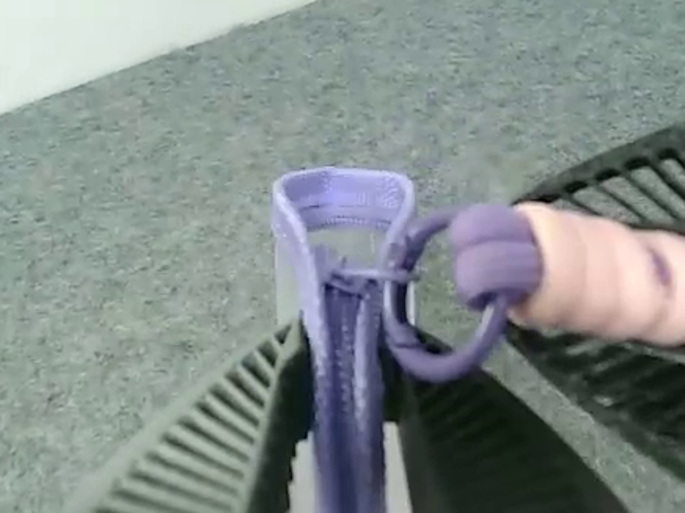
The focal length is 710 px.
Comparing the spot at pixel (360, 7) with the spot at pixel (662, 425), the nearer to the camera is the spot at pixel (662, 425).
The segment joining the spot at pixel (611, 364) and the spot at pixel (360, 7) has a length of 50 cm.
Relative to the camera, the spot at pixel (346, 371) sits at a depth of 12 cm.
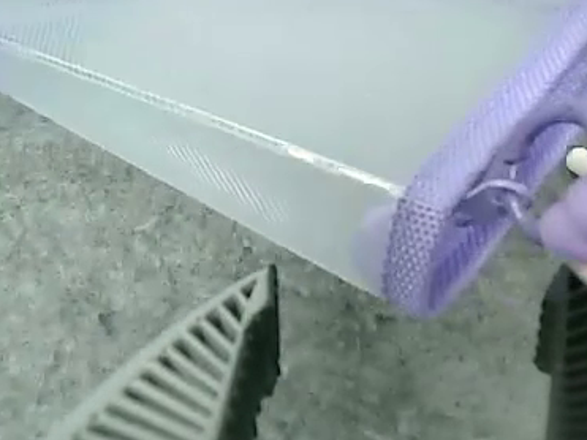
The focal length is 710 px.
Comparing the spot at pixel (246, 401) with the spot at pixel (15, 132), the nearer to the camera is the spot at pixel (246, 401).
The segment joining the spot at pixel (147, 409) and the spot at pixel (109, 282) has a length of 17 cm.
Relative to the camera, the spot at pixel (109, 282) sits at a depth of 26 cm.
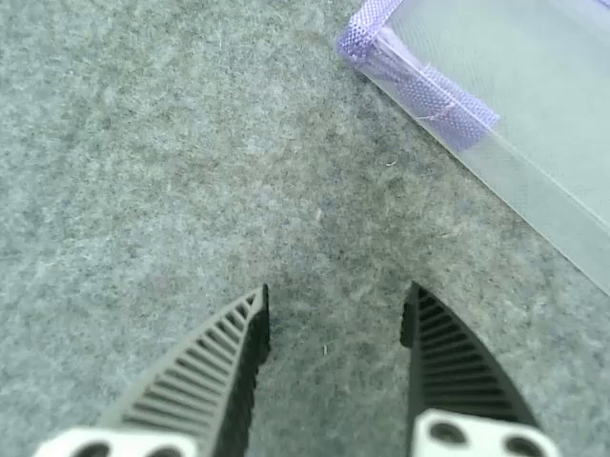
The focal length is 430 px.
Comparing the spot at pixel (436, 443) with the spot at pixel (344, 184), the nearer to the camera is the spot at pixel (436, 443).
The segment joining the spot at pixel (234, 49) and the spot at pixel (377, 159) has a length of 7 cm.
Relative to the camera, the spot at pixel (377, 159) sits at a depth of 18 cm.
